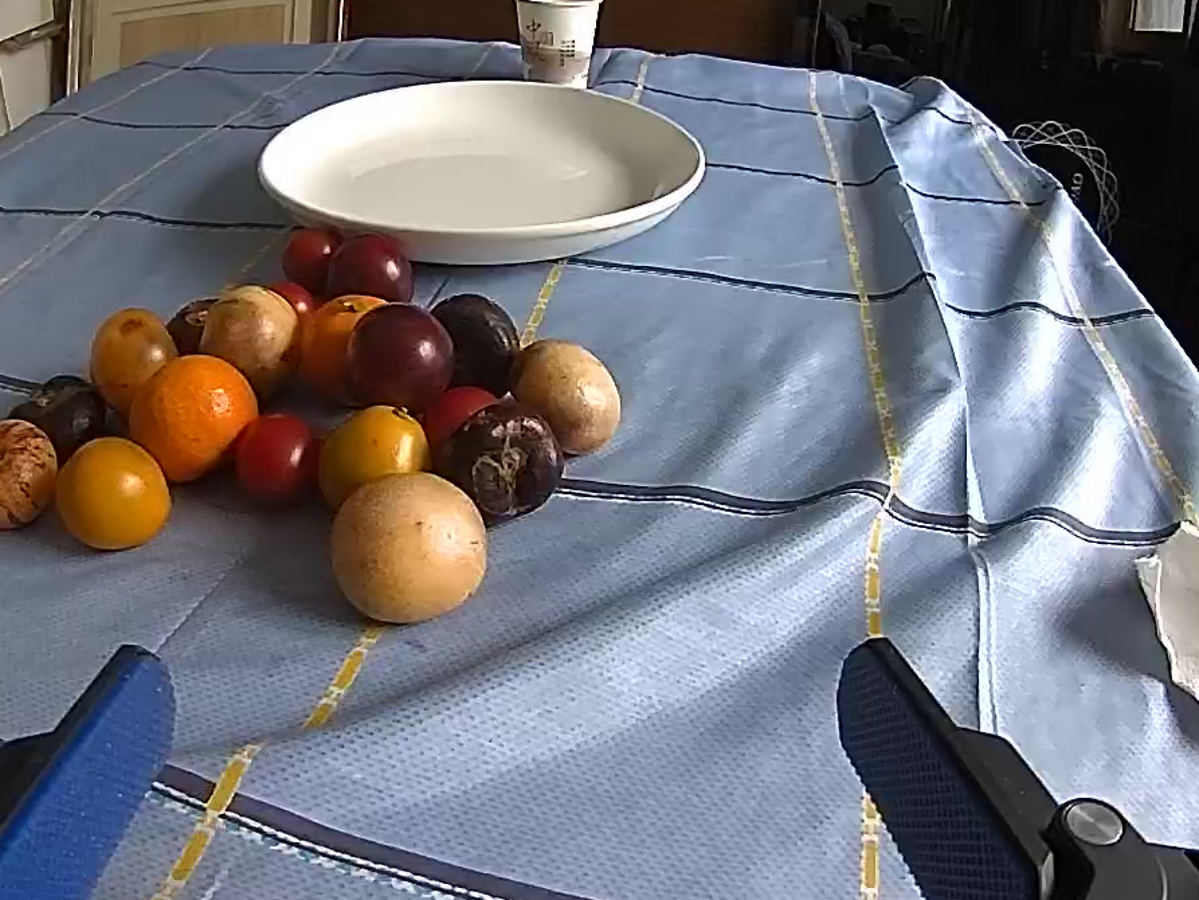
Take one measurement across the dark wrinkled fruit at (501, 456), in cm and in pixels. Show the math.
True size ≈ 3.7 cm
Endpoints: (466, 421), (545, 500)
Size in the image = √((545 - 466)² + (500 - 421)²) = 112 px
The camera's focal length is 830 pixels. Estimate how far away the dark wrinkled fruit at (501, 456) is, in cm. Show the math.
Distance from the camera = focal length × true size / size in the image = 830 × 3.7 / 112 = 27.4 cm
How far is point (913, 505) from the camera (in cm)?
27.6
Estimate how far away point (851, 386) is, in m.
0.339
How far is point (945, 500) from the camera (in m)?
0.280
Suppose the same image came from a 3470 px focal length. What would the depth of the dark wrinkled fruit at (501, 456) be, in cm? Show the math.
Distance from the camera = focal length × true size / size in the image = 3470 × 3.7 / 112 = 114.6 cm
